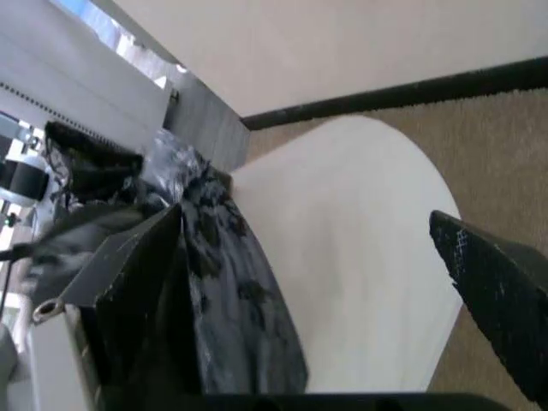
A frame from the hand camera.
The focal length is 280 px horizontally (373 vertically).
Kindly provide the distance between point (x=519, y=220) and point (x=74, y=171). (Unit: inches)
53.2 in or so.
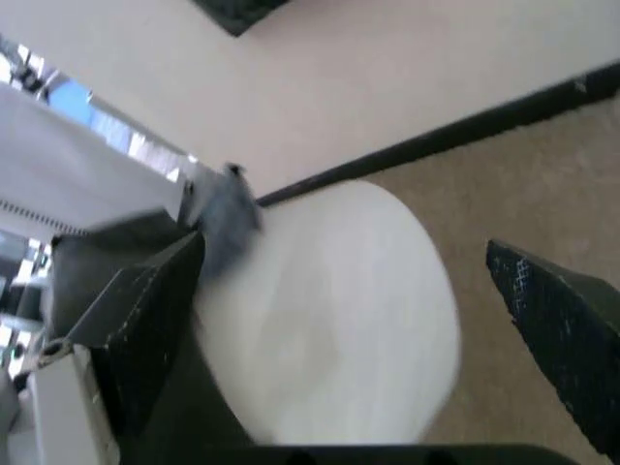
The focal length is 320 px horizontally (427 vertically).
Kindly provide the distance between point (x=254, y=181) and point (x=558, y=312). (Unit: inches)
33.1 in or so.
